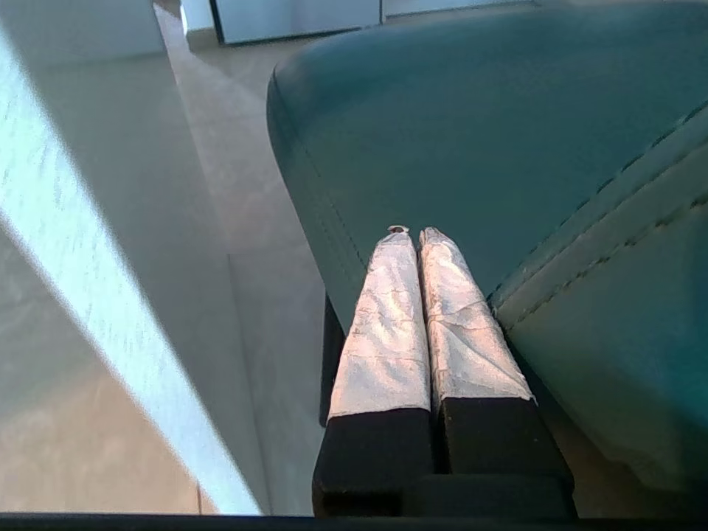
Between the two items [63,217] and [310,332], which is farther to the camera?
[310,332]

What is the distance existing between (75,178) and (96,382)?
2.532 ft

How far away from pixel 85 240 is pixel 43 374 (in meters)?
0.798

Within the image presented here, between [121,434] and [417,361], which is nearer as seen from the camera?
[417,361]

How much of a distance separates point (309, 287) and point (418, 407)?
967mm

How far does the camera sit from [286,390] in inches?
34.08

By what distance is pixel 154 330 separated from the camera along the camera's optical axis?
32.0 centimetres

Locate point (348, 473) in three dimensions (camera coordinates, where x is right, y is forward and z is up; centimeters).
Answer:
(-0.1, 7.0, -3.0)

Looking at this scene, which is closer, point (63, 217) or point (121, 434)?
point (63, 217)

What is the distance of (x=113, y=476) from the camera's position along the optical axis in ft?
2.501

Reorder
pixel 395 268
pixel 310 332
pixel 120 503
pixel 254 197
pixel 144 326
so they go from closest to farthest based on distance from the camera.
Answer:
1. pixel 395 268
2. pixel 144 326
3. pixel 120 503
4. pixel 310 332
5. pixel 254 197

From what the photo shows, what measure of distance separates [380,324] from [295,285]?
0.958 metres

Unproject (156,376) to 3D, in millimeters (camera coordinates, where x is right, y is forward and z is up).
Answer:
(-143, 353, -81)

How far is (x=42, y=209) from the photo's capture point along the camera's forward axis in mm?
243

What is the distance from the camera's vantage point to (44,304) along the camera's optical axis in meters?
1.019

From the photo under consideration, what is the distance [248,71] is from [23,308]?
116.9 centimetres

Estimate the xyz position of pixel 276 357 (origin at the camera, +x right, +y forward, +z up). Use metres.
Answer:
(-0.145, 0.917, -0.175)

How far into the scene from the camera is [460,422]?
0.247 feet

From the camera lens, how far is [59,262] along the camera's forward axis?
0.267 m

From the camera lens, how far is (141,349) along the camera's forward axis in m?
0.330

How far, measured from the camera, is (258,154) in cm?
140.6

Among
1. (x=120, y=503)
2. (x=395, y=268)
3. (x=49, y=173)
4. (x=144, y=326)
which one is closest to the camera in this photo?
(x=395, y=268)

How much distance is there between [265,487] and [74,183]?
600mm
